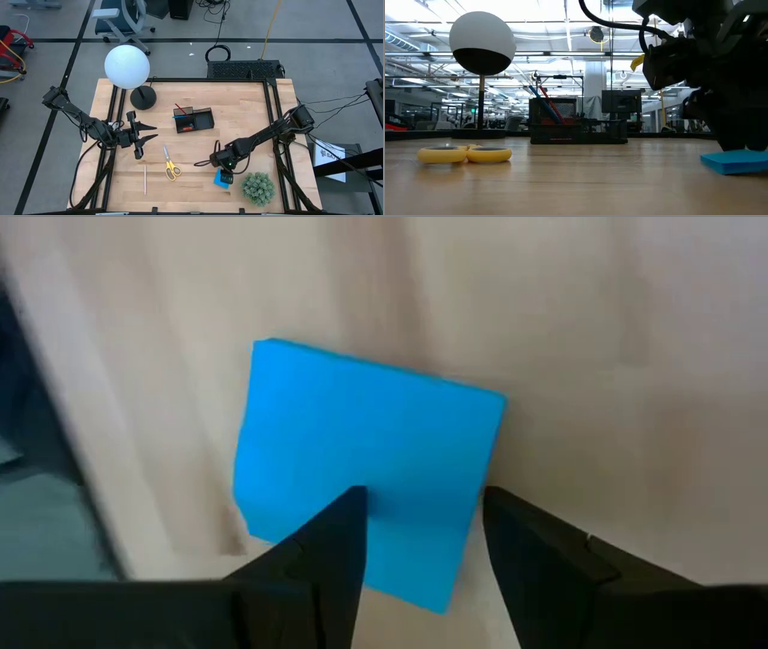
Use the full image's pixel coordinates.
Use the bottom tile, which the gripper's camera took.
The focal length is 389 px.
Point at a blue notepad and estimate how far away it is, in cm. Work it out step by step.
Position in the image: (359, 476)
Endpoints: (237, 440), (476, 505)
Size in the image = sqrt((476 - 237)^2 + (505 - 440)^2) = 248 px
Real size ≈ 7.6 cm
Distance = focal length * real size / size in the image = 389 * 7.6 / 248 = 11.9 cm
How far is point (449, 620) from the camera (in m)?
0.13
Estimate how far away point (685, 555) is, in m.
0.10
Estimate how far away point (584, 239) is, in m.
0.09
